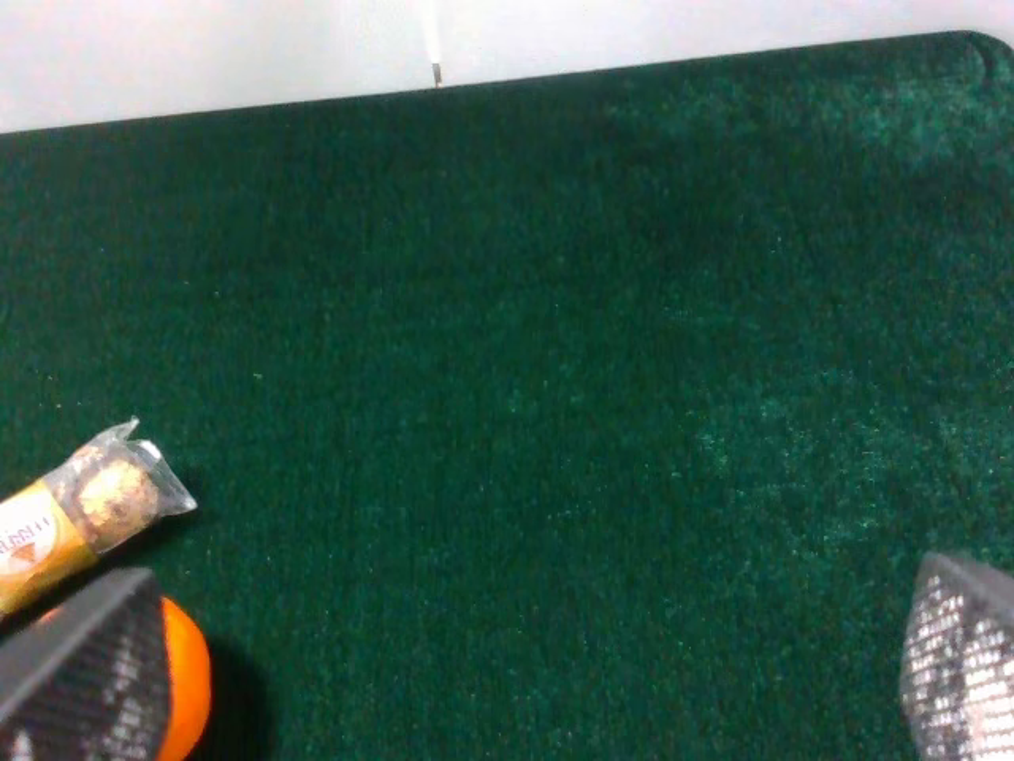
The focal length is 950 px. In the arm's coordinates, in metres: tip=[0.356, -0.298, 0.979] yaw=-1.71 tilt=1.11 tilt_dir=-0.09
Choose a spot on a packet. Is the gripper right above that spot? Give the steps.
Packet: pixel (118, 484)
Spot straight below the gripper: below the picture
Offset right in the picture ~ -0.198 m
Offset up in the picture ~ 0.191 m
Picture right, in the arm's axes = (cos(yaw), sin(yaw)) = (cos(-1.71), sin(-1.71)) = (-0.139, -0.990)
Picture up, in the arm's axes = (-sin(yaw), cos(yaw)) = (0.990, -0.139)
Move = offset right * picture right + offset up * picture up = -0.198 * (-0.139, -0.990) + 0.191 * (0.990, -0.139) = (0.217, 0.169) m
New position = tip + move = (0.356, -0.298) + (0.217, 0.169) = (0.573, -0.129) m
Length of the move = sqrt(0.217**2 + 0.169**2) = 0.275 m
Lined up (within 0.02 m)? 0.275 >= 0.02, so no
